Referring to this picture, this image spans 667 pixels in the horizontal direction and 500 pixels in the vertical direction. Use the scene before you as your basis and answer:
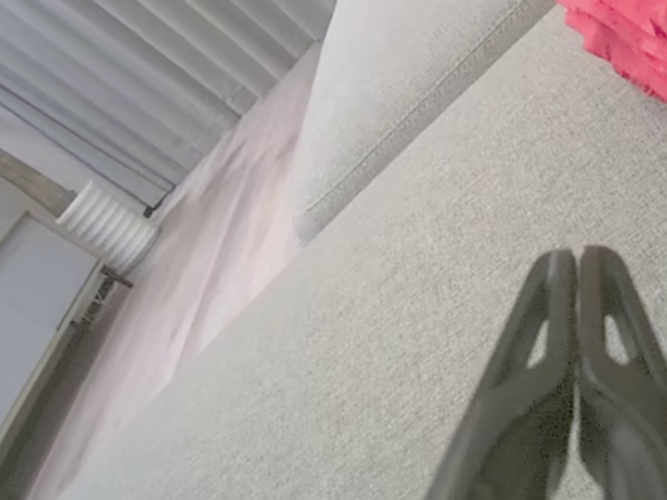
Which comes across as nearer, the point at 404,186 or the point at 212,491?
the point at 212,491

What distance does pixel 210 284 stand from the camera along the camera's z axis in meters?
2.455

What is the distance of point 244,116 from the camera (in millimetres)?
4238

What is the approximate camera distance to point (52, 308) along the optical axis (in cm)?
320.4

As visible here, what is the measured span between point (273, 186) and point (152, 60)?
6.131 ft

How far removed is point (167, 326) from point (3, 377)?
26.09 inches

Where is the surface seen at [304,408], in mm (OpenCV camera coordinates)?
(-11, 68, 339)

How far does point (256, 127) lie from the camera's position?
3.686 meters

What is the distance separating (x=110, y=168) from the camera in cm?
451.0

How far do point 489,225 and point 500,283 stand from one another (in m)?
0.040

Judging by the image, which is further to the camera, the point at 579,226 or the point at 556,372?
the point at 579,226

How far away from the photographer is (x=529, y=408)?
74mm

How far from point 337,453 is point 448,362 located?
0.060 m

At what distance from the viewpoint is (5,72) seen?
4.242m

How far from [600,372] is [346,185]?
66.0 centimetres

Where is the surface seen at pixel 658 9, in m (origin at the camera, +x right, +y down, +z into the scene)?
(0.084, -0.064, 0.178)

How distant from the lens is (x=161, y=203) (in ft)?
14.836

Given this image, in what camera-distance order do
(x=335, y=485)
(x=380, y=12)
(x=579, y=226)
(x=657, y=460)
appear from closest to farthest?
(x=657, y=460) → (x=579, y=226) → (x=335, y=485) → (x=380, y=12)

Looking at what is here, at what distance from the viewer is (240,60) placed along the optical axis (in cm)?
412.5

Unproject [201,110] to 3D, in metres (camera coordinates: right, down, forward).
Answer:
(-0.672, -0.751, 4.289)

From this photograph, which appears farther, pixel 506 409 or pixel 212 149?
pixel 212 149

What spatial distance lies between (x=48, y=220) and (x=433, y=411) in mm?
3426

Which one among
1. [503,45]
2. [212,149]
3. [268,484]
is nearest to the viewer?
[268,484]
